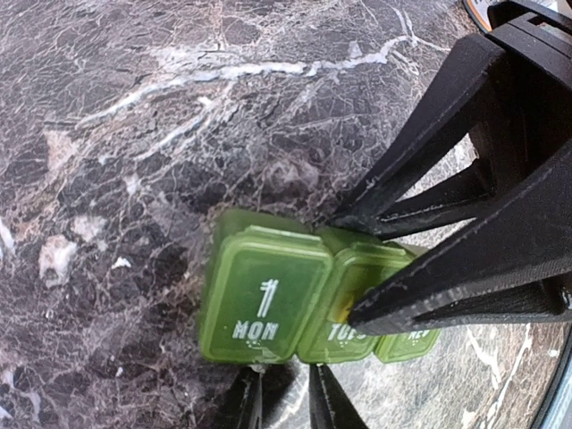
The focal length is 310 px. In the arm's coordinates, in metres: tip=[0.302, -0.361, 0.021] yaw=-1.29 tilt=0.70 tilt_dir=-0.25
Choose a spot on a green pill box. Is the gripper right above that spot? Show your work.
Green pill box: pixel (259, 299)
Going straight down, the gripper lands at: (277, 372)
Offset right in the image ~ -0.015 m
Offset up in the image ~ 0.029 m
Image right, in the arm's axes = (cos(yaw), sin(yaw)) = (cos(-1.29), sin(-1.29)) = (0.277, -0.961)
Image up, in the arm's axes = (-sin(yaw), cos(yaw)) = (0.961, 0.277)
Move = offset right * image right + offset up * image up = -0.015 * (0.277, -0.961) + 0.029 * (0.961, 0.277) = (0.024, 0.022) m
Target = tip + move = (0.302, -0.361) + (0.024, 0.022) = (0.326, -0.339) m
Length of the move = sqrt(0.024**2 + 0.022**2) = 0.033 m
Lined up (within 0.02 m)? 0.033 >= 0.02, so no
